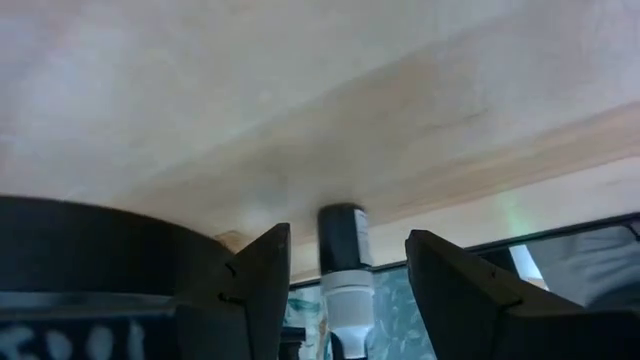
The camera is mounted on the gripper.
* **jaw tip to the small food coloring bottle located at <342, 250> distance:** 0.011 m
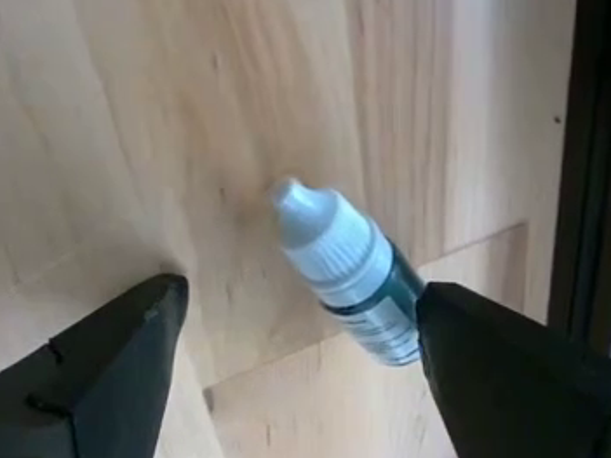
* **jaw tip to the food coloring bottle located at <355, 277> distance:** 0.018 m
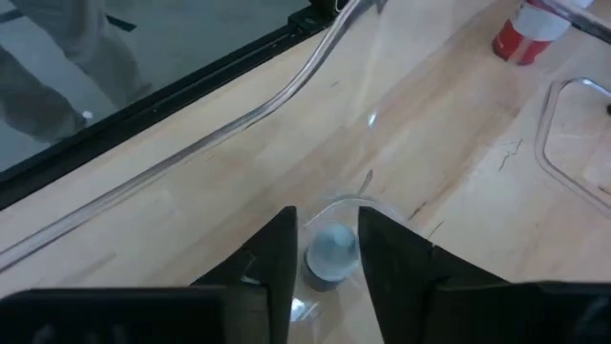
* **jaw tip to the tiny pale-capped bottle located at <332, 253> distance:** 0.021 m
